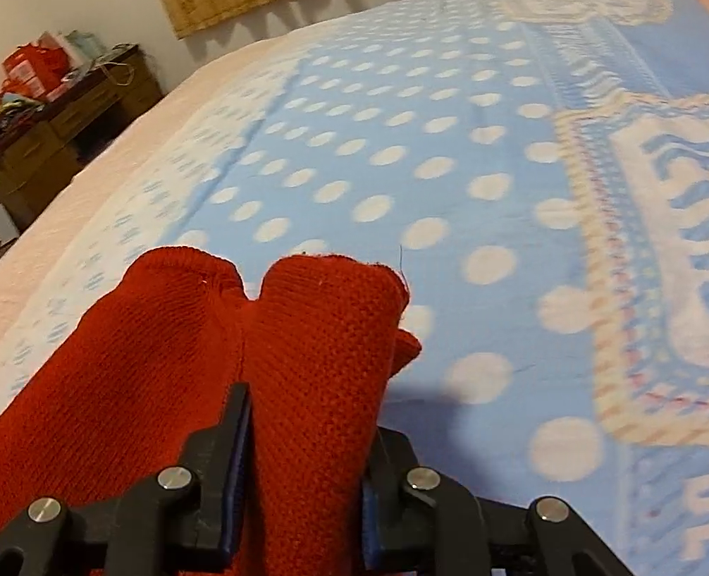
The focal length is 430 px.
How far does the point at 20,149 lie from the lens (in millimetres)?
1347

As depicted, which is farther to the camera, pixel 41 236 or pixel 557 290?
pixel 41 236

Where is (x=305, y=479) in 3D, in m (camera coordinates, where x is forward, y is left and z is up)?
(0.085, 0.009, -0.040)

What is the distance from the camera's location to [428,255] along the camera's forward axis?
25.9 centimetres

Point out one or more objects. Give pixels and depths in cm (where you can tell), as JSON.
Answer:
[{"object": "red knit", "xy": [218, 362]}, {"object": "cluttered wooden dresser", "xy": [56, 129], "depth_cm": 153.7}]

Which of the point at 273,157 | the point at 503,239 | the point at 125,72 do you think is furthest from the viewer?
the point at 125,72

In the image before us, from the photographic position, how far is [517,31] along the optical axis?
509mm

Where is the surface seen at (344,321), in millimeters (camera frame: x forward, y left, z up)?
(101, 2, -8)

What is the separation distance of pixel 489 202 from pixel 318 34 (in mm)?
858

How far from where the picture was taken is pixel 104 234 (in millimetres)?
489

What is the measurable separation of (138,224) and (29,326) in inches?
7.27

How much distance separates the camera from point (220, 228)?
383mm

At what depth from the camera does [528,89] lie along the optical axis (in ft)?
1.227

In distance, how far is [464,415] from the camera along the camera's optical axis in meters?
0.180

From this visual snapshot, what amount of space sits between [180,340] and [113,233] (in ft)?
1.264

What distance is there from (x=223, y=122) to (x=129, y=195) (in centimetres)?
18.9

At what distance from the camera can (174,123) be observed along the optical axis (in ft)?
2.492

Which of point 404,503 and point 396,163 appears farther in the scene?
point 396,163
